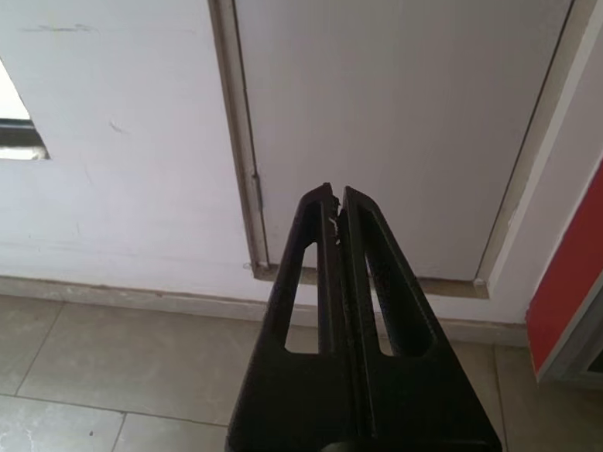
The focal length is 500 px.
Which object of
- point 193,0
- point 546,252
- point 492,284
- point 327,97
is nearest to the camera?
point 193,0

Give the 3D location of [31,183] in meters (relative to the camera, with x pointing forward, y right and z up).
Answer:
(1.124, -0.605, 0.095)

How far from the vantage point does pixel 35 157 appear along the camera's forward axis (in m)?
1.062

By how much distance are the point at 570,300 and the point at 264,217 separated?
2.103 ft

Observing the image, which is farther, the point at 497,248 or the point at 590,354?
the point at 497,248

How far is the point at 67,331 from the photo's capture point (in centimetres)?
137.5

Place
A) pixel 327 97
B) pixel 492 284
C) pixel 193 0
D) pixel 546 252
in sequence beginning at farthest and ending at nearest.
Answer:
pixel 492 284, pixel 546 252, pixel 327 97, pixel 193 0

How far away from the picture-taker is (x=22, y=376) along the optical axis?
50.90 inches

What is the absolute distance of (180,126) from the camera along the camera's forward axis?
953 millimetres

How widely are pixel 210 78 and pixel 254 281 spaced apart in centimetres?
57.0

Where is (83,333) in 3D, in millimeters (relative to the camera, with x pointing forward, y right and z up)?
(1370, -591, -291)

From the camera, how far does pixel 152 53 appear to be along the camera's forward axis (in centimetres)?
85.0

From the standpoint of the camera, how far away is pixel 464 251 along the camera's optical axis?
3.757ft

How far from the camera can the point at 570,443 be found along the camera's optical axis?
3.762 feet

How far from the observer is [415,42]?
0.810 metres

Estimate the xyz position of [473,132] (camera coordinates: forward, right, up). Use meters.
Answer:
(0.916, 0.309, 0.168)

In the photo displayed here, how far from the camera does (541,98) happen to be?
0.853m

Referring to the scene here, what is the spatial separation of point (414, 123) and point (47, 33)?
651 millimetres

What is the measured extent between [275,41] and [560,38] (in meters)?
0.444

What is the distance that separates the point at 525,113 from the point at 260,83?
18.21 inches

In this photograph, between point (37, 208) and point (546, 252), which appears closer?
point (546, 252)

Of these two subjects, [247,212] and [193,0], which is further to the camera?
[247,212]

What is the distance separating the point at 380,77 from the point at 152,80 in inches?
15.60
